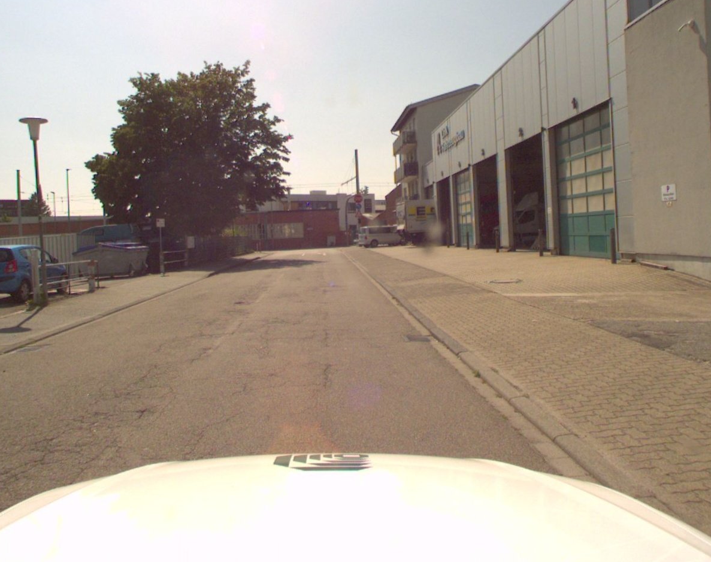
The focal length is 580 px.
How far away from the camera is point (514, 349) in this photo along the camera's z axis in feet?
23.8

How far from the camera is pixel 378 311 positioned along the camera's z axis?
38.1ft

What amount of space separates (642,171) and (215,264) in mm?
22342

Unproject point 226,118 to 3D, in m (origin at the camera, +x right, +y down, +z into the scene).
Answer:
(-9.03, -11.15, 39.04)

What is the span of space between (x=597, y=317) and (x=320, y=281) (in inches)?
434

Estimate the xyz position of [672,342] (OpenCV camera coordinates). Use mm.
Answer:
(3515, 652, 6863)

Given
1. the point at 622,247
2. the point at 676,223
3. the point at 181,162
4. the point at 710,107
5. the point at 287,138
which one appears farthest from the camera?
the point at 287,138

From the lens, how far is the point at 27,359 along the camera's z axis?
7852 millimetres

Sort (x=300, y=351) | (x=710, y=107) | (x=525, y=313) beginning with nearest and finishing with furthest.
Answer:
(x=300, y=351)
(x=525, y=313)
(x=710, y=107)

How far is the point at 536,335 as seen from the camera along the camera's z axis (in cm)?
797

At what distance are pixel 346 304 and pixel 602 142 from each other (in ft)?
35.4

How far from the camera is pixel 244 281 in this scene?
20.0m

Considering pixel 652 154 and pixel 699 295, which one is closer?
pixel 699 295

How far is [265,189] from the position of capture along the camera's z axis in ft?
113

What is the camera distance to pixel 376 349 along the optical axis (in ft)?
26.1

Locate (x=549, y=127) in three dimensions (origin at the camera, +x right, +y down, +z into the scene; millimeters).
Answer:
(7156, -5708, 21877)

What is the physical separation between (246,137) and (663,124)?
86.4 ft

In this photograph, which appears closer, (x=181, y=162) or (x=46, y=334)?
(x=46, y=334)

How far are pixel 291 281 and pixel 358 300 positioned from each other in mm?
5855

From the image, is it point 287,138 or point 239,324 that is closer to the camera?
point 239,324

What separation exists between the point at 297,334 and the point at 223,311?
11.1ft

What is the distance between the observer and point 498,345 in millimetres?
7672

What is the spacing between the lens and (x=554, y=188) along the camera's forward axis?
22127mm
